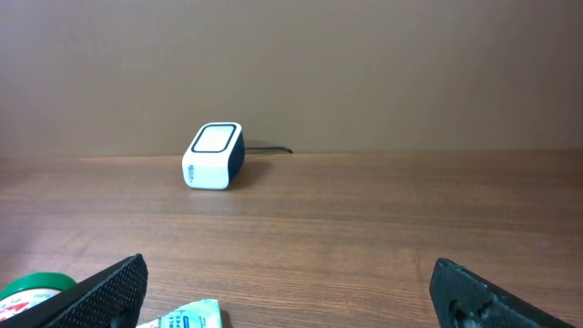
| forward distance from the fingertips along the tool axis to the round green lid at column 53, row 281 | 13 cm |
| wrist-cam gripper alignment to the round green lid at column 53, row 281 | left by 22 cm / down by 14 cm |
